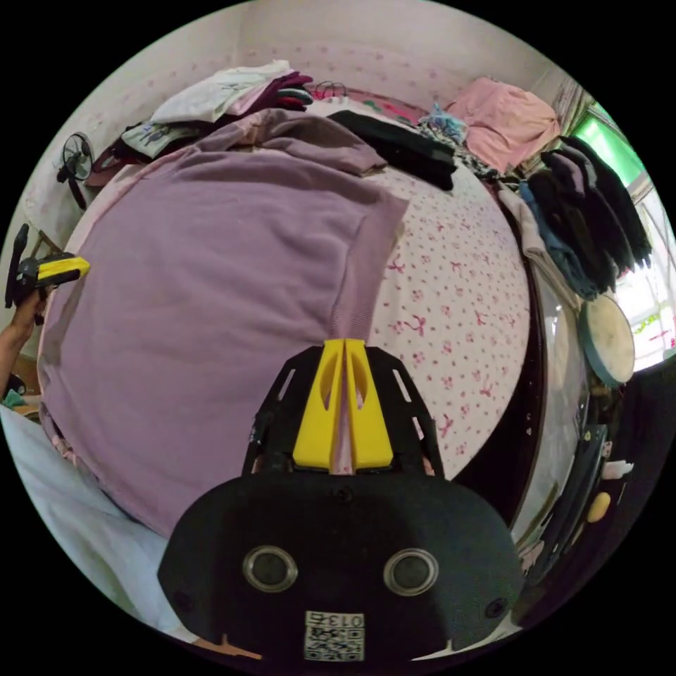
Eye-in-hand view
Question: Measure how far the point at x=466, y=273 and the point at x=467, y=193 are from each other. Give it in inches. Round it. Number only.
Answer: 12

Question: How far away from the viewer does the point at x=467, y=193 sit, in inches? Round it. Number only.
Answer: 13

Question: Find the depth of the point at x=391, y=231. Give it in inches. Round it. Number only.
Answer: 9

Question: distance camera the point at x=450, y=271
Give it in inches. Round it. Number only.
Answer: 10

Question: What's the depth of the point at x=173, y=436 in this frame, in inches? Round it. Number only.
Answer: 5

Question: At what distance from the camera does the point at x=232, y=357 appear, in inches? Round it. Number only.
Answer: 7

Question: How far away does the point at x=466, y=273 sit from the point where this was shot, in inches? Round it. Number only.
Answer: 10

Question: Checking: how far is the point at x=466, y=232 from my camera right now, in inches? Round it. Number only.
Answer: 11

